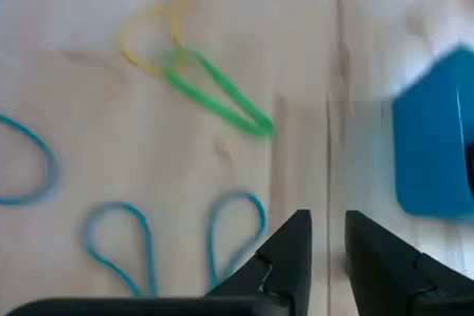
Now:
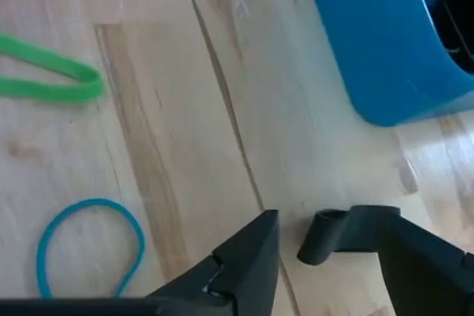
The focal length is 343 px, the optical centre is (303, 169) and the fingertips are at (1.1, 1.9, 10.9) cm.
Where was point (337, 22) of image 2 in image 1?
[404, 139]
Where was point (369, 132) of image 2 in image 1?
[400, 215]
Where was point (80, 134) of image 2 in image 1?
[251, 154]
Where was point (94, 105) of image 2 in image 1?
[262, 140]
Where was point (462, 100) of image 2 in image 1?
[465, 217]
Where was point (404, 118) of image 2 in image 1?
[424, 214]
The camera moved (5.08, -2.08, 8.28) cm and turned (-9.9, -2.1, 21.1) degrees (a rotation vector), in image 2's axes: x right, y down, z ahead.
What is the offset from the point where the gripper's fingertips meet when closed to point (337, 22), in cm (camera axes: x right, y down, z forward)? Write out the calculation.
Same point in image 1: (404, 139)
Lens distortion: small
With the camera's turn undone = (404, 139) rotated by (9.9, 2.1, -21.1) degrees = (392, 39)
Disparity in x = 392 - 337 = 55 px
Pixels from centre = 392 - 303 = 89 px
Depth = (focal length * move right - pixels from centre * move ahead) / disparity = (343 * 5.08 - 89 * 8.28) / 55 = (1742.44 - 736.92) / 55 = 1005.52 / 55 = 18.3 cm
Right of the camera = (x - centre x) * depth / focal length = (337 - 303) * 18.3 / 343 = 1.8 cm
Down from the camera = (y - centre y) * depth / focal length = (22 - 169) * 18.3 / 343 = -7.8 cm
From the fingertips = (right, down, depth) - fingertips = (1.8, -7.8, 18.3) - (1.1, 1.9, 10.9) = (0.7, -9.7, 7.4) cm
Is that point where the fingertips would close? no
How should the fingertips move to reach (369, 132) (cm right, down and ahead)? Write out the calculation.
Same point in image 1: (400, 215)
Lens distortion: small
With the camera's turn undone = (400, 215) rotated by (9.9, 2.1, -21.1) degrees = (413, 116)
Disparity in x = 413 - 369 = 44 px
Pixels from centre = 413 - 303 = 110 px
Depth = (focal length * move right - pixels from centre * move ahead) / disparity = (343 * 5.08 - 110 * 8.28) / 44 = (1742.44 - 910.8) / 44 = 831.64 / 44 = 18.9 cm
Right of the camera = (x - centre x) * depth / focal length = (369 - 303) * 18.9 / 343 = 3.6 cm
Down from the camera = (y - centre y) * depth / focal length = (132 - 169) * 18.9 / 343 = -2.0 cm
From the fingertips = (right, down, depth) - fingertips = (3.6, -2.0, 18.9) - (1.1, 1.9, 10.9) = (2.5, -3.9, 8.0) cm
Is that point where the fingertips would close? no
